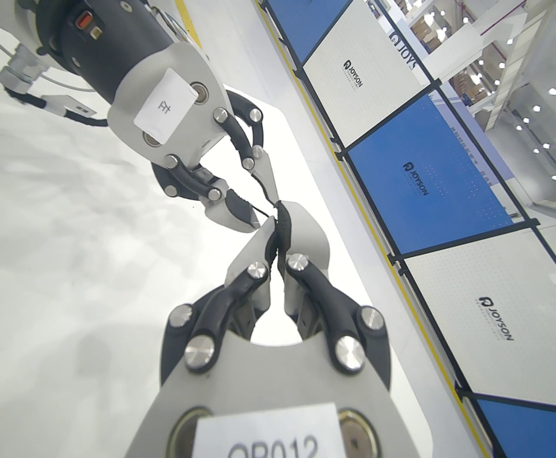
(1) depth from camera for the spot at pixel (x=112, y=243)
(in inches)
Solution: 8.8 inches.
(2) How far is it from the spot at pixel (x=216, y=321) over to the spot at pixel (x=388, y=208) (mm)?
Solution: Around 2374 millimeters.
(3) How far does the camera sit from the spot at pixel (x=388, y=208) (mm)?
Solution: 2117 millimeters from the camera.
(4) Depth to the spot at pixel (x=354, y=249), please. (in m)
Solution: 1.799 meters, roughly.
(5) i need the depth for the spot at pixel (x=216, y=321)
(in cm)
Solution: Depth: 6.6 centimeters.
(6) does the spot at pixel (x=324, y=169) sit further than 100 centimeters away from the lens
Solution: yes
